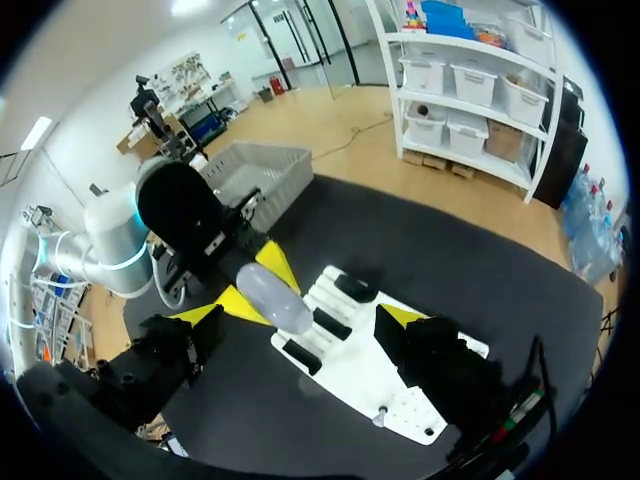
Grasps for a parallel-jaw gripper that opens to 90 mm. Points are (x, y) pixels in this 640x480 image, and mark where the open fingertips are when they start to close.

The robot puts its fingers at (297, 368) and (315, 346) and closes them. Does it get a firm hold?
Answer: Yes

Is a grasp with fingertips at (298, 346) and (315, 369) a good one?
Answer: No

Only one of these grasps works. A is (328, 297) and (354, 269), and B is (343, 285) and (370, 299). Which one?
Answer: A

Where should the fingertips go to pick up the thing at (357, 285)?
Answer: [[347, 305], [365, 279]]

